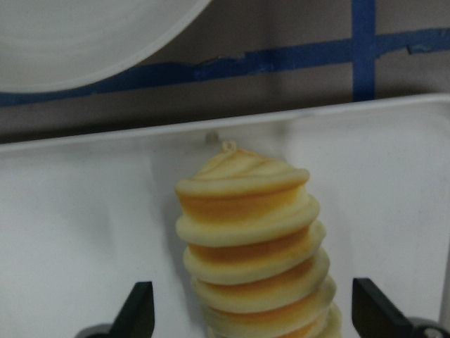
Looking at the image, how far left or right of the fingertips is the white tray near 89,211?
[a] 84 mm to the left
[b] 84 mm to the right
a
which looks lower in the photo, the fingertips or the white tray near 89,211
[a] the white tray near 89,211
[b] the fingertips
b
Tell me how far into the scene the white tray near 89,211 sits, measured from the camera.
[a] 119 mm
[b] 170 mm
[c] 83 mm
b
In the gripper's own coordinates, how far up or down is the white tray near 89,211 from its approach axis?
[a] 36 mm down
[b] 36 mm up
b
